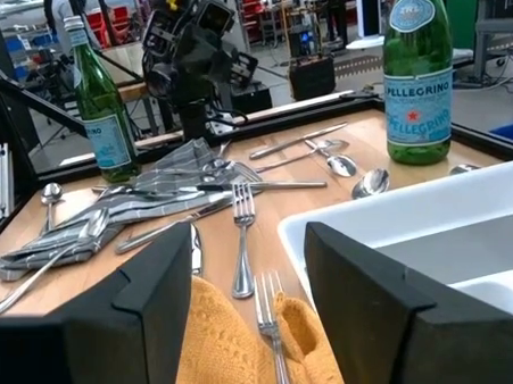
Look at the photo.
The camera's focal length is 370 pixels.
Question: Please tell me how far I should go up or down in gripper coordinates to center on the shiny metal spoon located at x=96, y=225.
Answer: down by 17.0 cm

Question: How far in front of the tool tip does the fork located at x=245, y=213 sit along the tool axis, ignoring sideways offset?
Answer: 32.2 cm

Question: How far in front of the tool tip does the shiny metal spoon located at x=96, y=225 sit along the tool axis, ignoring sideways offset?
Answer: 33.1 cm

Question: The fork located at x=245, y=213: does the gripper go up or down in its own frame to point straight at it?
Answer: down

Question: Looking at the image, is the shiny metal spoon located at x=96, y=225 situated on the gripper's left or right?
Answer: left

